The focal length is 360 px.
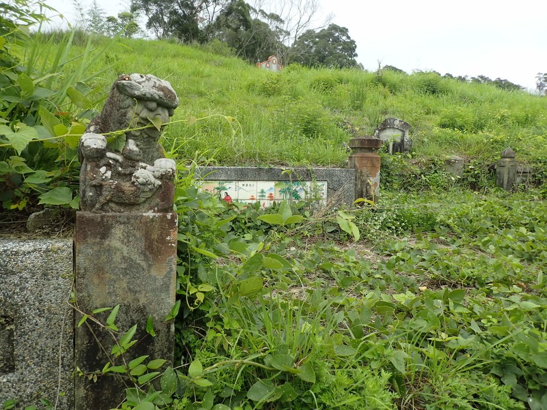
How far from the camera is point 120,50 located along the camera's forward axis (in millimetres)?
9977

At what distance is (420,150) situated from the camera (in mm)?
6070

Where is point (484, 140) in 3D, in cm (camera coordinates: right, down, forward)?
(366, -113, 631)

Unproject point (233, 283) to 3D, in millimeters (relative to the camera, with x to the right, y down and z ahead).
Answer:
(-175, 339, 1577)

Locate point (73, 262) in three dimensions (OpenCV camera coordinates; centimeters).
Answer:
(-76, 22, 139)

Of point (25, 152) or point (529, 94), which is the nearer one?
point (25, 152)

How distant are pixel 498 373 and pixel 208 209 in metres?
1.42

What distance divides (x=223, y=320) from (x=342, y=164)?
134 inches

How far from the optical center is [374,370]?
1385 mm

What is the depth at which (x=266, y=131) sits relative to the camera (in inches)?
197

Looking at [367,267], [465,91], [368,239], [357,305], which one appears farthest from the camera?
[465,91]

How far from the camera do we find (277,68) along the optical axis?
1487 centimetres

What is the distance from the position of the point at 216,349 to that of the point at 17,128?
1.11m

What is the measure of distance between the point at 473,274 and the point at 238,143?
2.88 m

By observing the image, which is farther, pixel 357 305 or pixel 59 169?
pixel 357 305

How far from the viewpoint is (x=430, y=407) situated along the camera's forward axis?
1319 mm

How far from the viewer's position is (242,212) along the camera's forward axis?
11.7 ft

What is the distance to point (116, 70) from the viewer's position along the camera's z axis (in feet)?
23.3

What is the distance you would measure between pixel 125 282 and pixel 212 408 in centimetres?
56

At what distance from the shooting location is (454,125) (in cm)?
725

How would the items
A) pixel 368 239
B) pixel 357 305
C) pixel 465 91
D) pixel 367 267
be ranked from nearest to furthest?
pixel 357 305 → pixel 367 267 → pixel 368 239 → pixel 465 91

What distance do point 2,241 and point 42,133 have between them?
43 centimetres

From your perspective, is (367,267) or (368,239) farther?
(368,239)
